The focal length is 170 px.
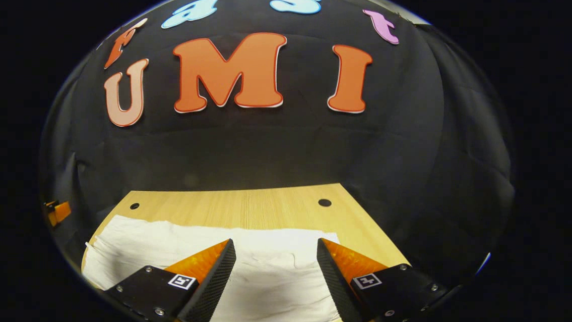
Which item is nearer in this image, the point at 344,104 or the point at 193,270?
the point at 193,270

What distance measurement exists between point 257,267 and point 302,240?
0.517ft

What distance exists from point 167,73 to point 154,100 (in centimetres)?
12.4

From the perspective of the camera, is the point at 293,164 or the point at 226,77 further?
the point at 293,164

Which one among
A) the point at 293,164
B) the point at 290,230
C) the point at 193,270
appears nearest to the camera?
the point at 193,270

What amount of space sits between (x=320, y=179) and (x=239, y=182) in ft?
1.225

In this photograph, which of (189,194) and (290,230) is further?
(189,194)

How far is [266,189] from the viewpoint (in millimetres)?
718

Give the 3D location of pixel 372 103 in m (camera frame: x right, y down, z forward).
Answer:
(0.380, -0.290, 0.593)

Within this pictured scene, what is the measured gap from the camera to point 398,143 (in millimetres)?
614

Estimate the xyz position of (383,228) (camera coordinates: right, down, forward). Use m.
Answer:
(0.550, 0.408, 0.703)

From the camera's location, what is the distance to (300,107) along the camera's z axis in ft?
1.856

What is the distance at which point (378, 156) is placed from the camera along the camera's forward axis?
700mm

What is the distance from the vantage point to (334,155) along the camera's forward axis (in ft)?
2.306

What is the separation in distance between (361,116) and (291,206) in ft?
1.697

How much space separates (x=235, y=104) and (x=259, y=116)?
101 millimetres

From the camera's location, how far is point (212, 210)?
531 mm

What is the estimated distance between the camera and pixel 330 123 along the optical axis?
2.035 ft

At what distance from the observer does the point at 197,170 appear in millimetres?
598

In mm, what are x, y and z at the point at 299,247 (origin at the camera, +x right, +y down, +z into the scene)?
(41, 267, 387)

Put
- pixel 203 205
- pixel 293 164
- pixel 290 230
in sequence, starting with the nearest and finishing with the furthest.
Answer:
pixel 290 230, pixel 203 205, pixel 293 164

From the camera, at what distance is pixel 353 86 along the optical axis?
0.545m

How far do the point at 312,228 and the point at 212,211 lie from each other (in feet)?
1.203
